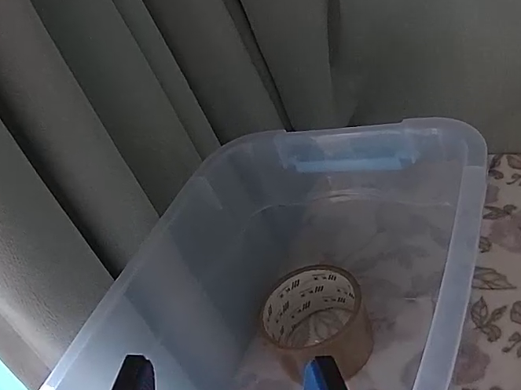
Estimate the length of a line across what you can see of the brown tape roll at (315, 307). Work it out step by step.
Actual size ≈ 8.7 cm
Edge pixels: (260, 324), (370, 319)
Size in pixels = sqrt((370 - 260)^2 + (324 - 319)^2) = 110 px
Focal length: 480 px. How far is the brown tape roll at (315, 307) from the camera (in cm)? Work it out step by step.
Distance = focal length * actual size / size in pixels = 480 * 8.7 / 110 = 38.0 cm
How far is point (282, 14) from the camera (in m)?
0.431
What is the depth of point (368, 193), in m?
0.342
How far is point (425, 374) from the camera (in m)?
0.171
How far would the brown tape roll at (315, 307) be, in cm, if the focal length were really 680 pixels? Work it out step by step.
Distance = focal length * actual size / size in pixels = 680 * 8.7 / 110 = 53.8 cm
